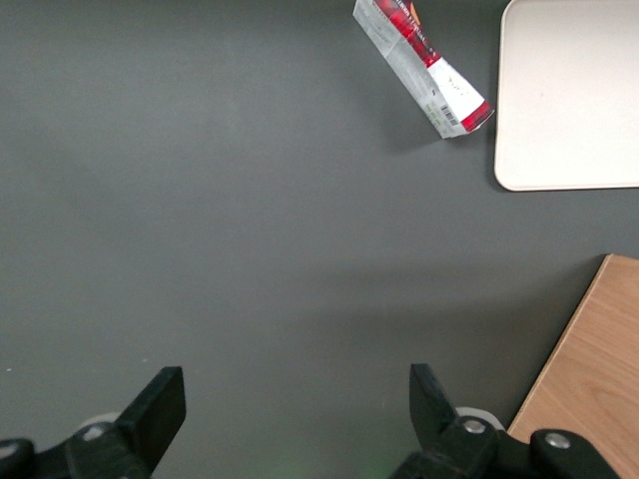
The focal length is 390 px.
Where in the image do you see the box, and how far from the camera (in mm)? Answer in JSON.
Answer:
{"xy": [425, 69], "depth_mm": 445}

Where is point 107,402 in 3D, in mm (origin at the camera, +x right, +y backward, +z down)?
(-347, -620, 255)

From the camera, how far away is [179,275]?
1.920 feet

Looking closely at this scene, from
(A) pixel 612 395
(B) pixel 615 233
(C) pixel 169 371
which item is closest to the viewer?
(C) pixel 169 371

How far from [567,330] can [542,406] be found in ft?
0.405

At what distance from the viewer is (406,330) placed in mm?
613

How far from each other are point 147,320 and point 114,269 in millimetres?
92

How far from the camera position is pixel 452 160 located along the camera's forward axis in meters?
0.567

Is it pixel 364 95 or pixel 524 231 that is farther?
pixel 524 231

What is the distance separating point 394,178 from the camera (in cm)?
57.0

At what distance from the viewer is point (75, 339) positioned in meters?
0.599

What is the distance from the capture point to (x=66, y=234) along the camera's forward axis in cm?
56.7

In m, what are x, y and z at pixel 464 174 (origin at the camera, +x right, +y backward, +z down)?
(0.211, -0.571, -0.104)

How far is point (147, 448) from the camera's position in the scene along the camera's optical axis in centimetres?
11.9

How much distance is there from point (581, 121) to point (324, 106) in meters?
0.375

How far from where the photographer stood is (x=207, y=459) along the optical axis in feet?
2.124

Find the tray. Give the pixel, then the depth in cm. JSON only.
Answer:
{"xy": [569, 95], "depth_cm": 55.4}

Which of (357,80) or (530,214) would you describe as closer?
(357,80)

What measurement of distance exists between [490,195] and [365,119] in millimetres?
218
